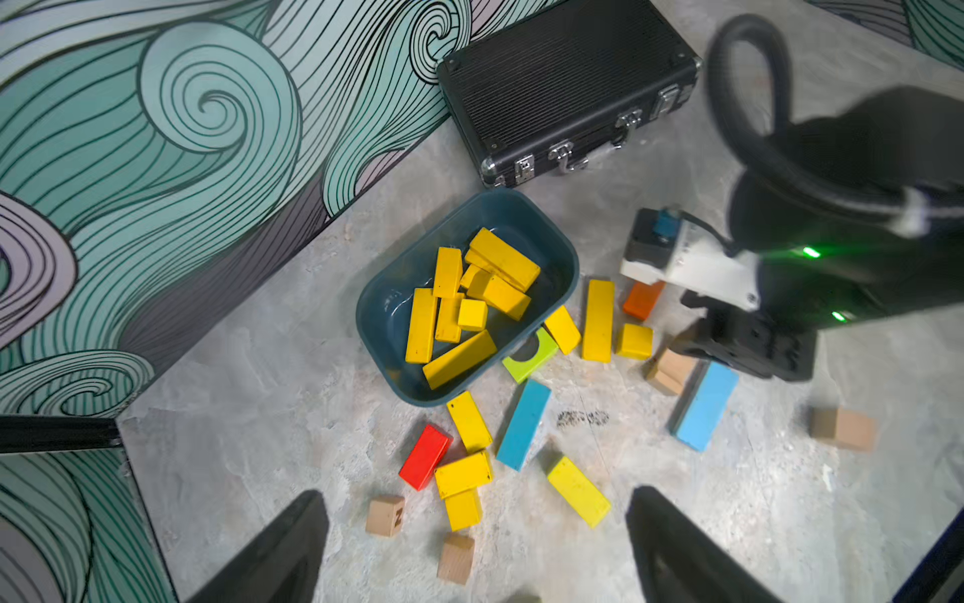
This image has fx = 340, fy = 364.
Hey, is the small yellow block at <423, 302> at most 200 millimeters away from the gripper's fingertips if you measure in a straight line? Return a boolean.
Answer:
False
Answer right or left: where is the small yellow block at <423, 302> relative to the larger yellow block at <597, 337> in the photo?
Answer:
Left
